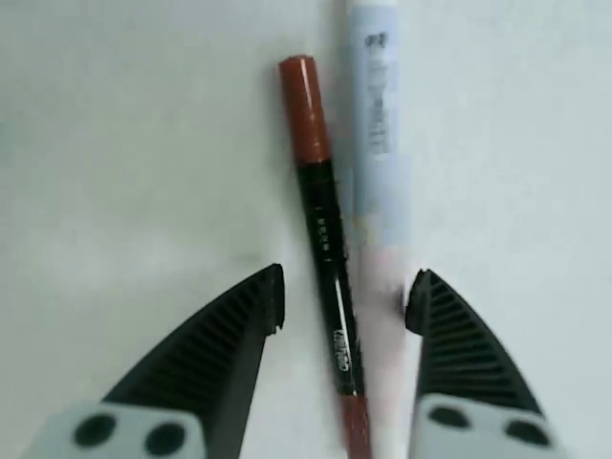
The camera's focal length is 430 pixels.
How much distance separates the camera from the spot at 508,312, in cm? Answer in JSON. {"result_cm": 15.4}
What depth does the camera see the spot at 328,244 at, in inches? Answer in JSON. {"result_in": 5.5}
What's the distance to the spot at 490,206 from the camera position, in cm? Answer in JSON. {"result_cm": 14.3}
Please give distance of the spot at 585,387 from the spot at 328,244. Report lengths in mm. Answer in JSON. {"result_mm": 117}
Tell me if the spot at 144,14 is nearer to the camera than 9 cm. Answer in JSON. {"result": false}
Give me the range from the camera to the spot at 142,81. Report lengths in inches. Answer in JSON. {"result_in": 4.9}
